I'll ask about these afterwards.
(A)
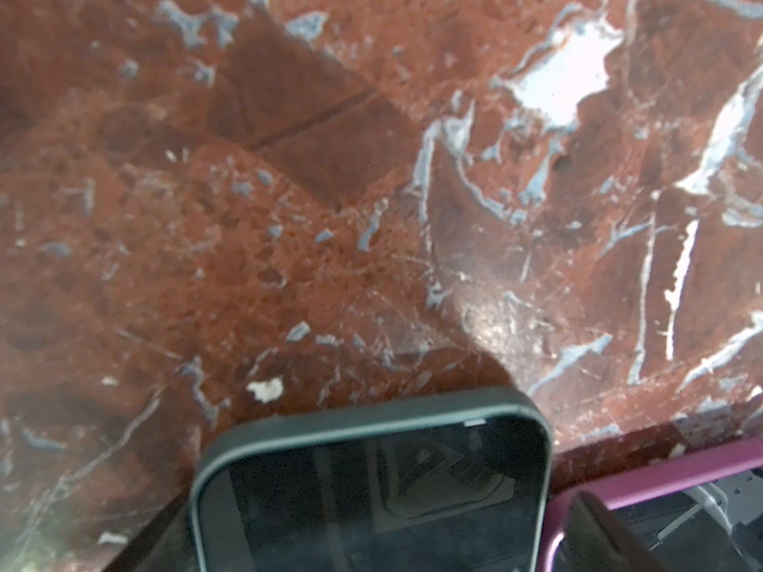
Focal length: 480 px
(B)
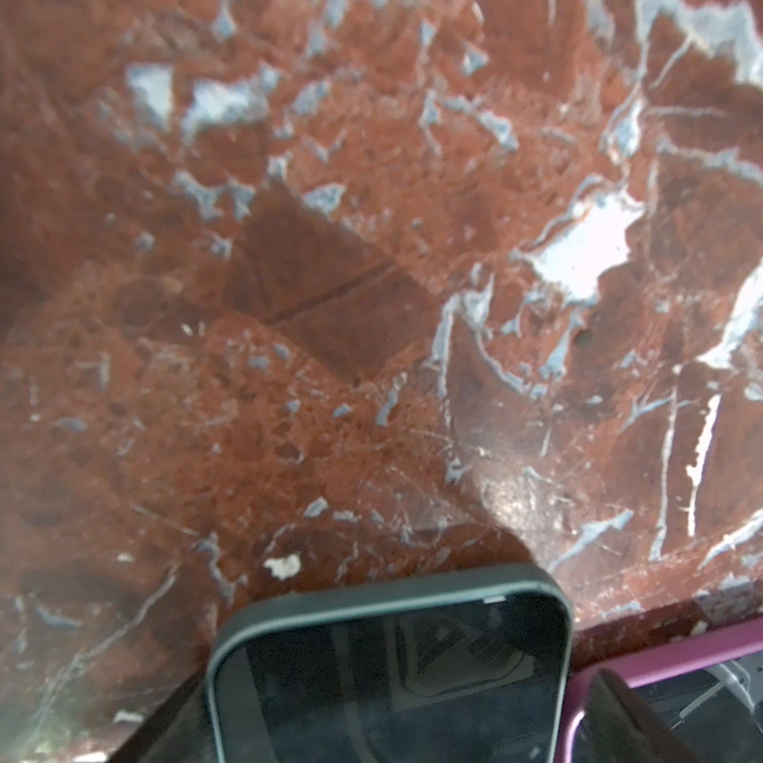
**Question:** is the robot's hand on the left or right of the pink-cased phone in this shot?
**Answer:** left

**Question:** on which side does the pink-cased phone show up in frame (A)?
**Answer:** right

